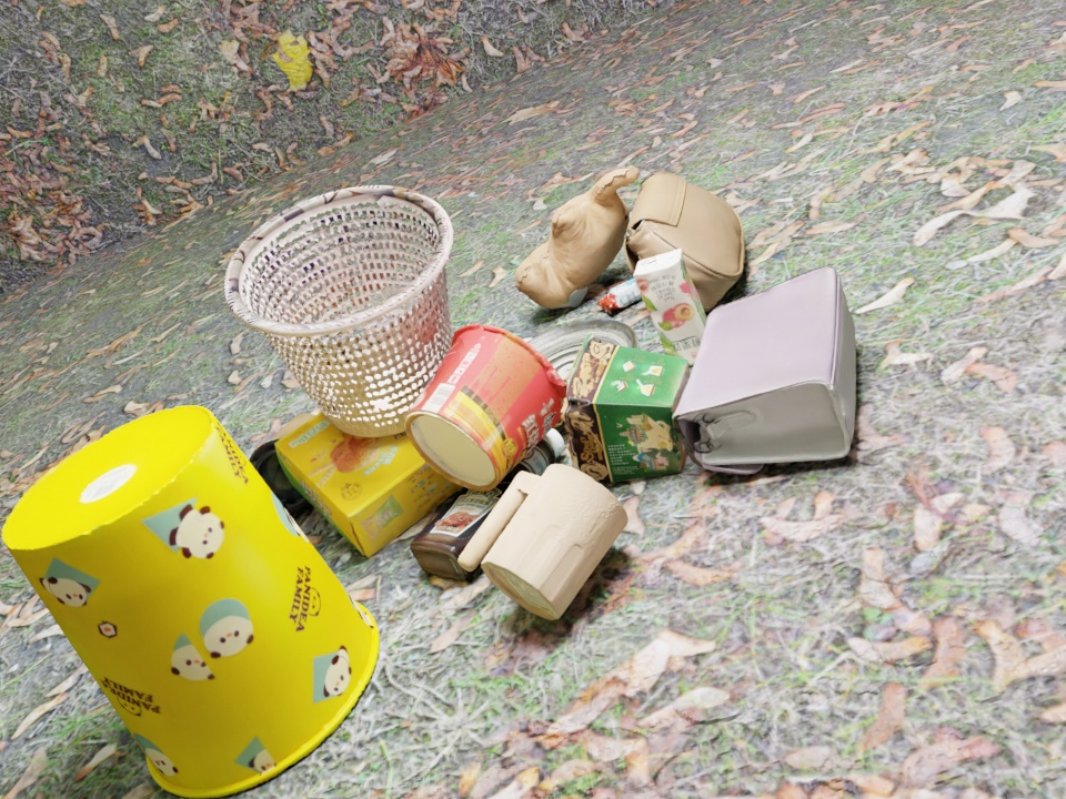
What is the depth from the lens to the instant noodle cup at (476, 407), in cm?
97.6
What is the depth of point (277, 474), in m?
1.159
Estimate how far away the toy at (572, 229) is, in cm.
131.5
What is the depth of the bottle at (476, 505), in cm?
99.8
